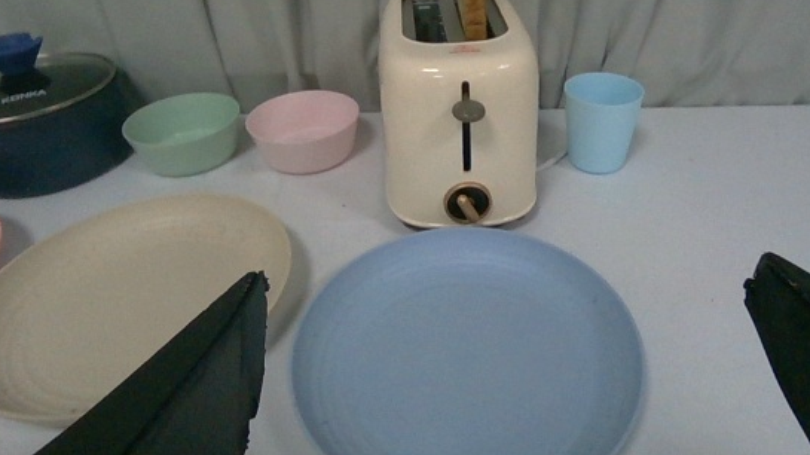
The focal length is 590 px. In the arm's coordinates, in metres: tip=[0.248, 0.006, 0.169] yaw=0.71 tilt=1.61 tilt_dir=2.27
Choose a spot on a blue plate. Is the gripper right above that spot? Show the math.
Blue plate: pixel (468, 360)
Spot straight below the gripper: below the image
Offset right in the image ≈ 0.006 m
Offset up in the image ≈ 0.206 m
Image right, in the arm's axes = (cos(yaw), sin(yaw)) = (cos(0.71), sin(0.71)) = (0.758, 0.652)
Image up, in the arm's axes = (-sin(yaw), cos(yaw)) = (-0.652, 0.758)
Move = offset right × image right + offset up × image up = 0.006 × (0.758, 0.652) + 0.206 × (-0.652, 0.758) = (-0.130, 0.160) m
Target = tip + move = (0.248, 0.006) + (-0.130, 0.160) = (0.118, 0.166) m
Distance to move = √((-0.130)² + 0.160²) = 0.206 m
Lined up (within 0.02 m)? 0.206 ≥ 0.02, so no
